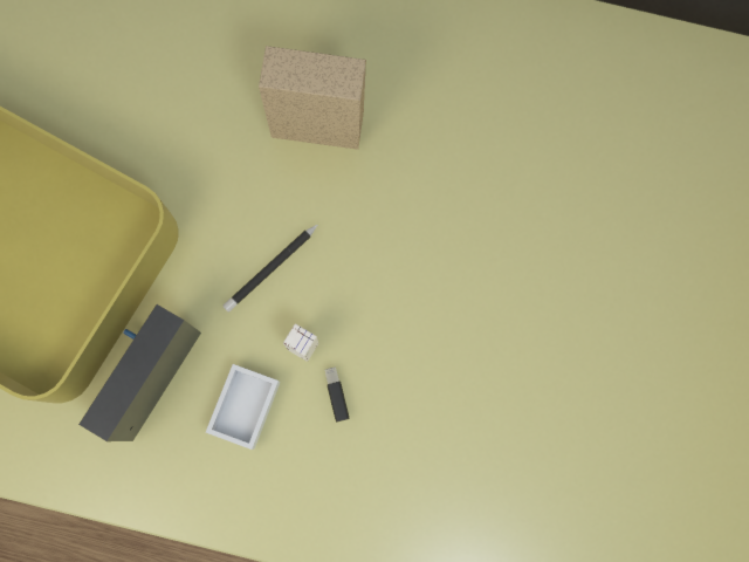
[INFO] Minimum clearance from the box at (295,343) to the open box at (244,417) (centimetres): 3.2 centimetres
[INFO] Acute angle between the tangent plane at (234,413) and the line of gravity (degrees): 90°
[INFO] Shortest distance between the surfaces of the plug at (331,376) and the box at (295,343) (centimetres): 2.0 centimetres
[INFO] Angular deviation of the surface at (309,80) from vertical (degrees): 90°
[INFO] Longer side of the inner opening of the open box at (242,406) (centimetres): 6.2 centimetres
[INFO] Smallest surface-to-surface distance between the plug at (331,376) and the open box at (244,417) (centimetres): 4.6 centimetres
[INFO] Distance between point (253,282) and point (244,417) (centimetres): 13.6 centimetres
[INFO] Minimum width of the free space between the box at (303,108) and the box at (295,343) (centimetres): 20.4 centimetres
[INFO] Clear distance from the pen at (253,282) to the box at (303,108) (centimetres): 9.0 centimetres
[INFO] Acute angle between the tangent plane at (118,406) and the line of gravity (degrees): 89°
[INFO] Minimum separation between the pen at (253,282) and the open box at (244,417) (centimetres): 5.6 centimetres
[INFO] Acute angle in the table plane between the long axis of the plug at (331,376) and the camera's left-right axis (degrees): 76°
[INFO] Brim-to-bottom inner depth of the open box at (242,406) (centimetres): 1.9 centimetres
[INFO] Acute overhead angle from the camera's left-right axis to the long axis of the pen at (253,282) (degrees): 44°
